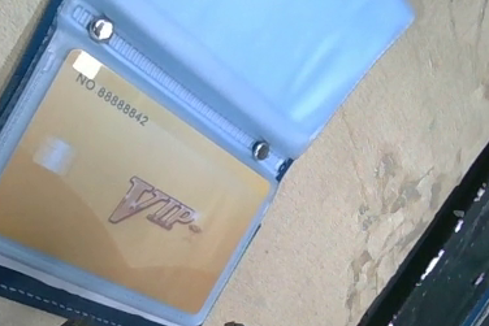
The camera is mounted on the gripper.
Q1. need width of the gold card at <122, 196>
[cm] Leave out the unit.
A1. 5.4

